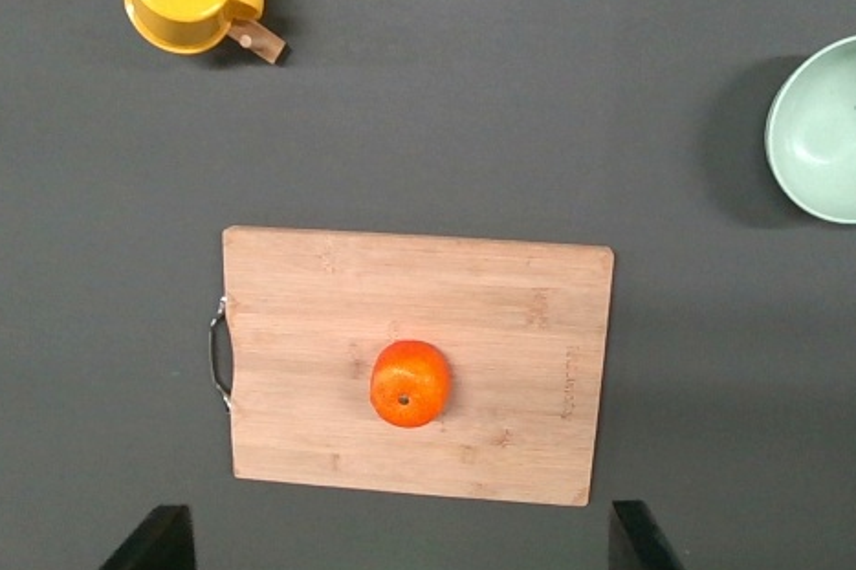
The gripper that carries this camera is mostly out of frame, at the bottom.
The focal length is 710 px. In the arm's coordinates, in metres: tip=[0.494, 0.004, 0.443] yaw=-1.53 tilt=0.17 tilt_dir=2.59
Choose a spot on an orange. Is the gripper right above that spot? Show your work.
Orange: pixel (413, 374)
Going straight down, the gripper lands at: (486, 234)
Offset right in the image ≈ -0.056 m
Offset up in the image ≈ -0.104 m
Image right, in the arm's axes = (cos(yaw), sin(yaw)) = (cos(-1.53), sin(-1.53)) = (0.041, -0.999)
Image up, in the arm's axes = (-sin(yaw), cos(yaw)) = (0.999, 0.041)
Move = offset right · image right + offset up · image up = -0.056 · (0.041, -0.999) + (-0.104) · (0.999, 0.041) = (-0.106, 0.052) m
Goal = tip + move = (0.494, 0.004) + (-0.106, 0.052) = (0.388, 0.056) m
Length of the move = √((-0.106)² + 0.052²) = 0.118 m
Lined up (within 0.02 m)? 0.118 ≥ 0.02, so no
